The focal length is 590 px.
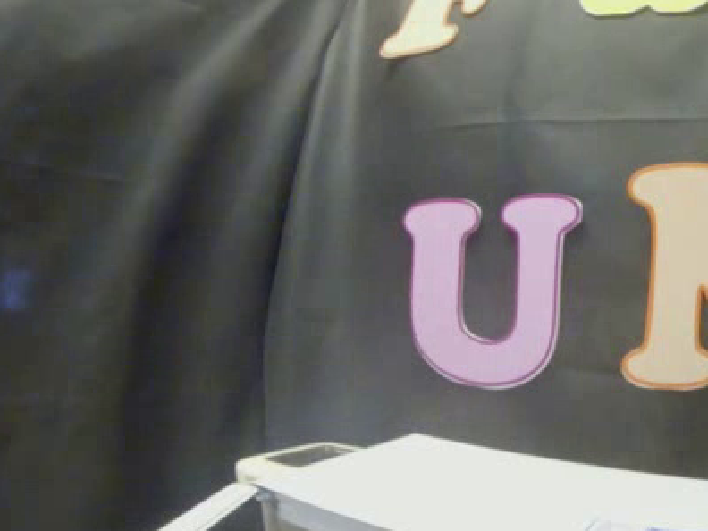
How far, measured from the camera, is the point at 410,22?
3.288 feet

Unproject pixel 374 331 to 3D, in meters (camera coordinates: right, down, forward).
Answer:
(0.032, 0.118, 0.920)

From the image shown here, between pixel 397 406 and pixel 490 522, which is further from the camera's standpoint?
pixel 397 406

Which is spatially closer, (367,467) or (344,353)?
(367,467)

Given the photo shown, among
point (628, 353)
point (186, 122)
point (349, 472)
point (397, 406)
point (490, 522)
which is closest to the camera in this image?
point (490, 522)

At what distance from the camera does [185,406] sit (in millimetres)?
982

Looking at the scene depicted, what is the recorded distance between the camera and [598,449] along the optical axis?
0.649 metres

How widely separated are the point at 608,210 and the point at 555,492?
0.426 metres

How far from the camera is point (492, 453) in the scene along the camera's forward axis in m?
0.564

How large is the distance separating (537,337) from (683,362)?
7.89 inches

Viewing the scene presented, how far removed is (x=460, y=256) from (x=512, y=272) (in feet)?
0.285

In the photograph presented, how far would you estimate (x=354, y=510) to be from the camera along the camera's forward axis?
1.328 feet

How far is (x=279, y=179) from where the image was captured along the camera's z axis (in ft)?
3.714

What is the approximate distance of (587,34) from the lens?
0.750 meters

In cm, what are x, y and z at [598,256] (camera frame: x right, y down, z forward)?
(30.9, -1.6, 68.1)

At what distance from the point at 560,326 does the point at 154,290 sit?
680mm

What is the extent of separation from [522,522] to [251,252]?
82.6cm

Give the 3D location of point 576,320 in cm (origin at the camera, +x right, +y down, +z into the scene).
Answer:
(28.5, 8.1, 68.9)

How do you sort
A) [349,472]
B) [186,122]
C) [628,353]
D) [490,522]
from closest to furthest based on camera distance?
[490,522]
[349,472]
[628,353]
[186,122]

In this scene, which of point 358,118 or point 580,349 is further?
point 358,118

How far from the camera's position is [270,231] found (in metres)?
1.121

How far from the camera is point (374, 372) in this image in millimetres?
912

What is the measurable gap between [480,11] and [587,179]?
43.3 cm
